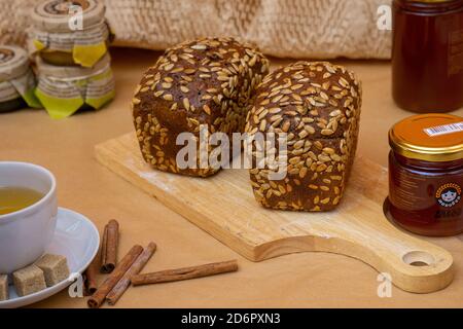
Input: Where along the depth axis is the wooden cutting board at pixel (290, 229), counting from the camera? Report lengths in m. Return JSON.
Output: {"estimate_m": 0.953}
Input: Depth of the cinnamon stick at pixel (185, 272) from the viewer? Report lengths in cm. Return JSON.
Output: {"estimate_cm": 92.9}
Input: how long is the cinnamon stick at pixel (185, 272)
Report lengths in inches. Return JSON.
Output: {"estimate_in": 3.0}
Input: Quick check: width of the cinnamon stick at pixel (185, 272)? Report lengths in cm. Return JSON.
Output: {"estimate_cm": 0.8}
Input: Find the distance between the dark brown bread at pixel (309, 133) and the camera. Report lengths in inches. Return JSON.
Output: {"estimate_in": 37.3}
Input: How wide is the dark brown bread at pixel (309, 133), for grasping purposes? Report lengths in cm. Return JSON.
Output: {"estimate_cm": 8.1}
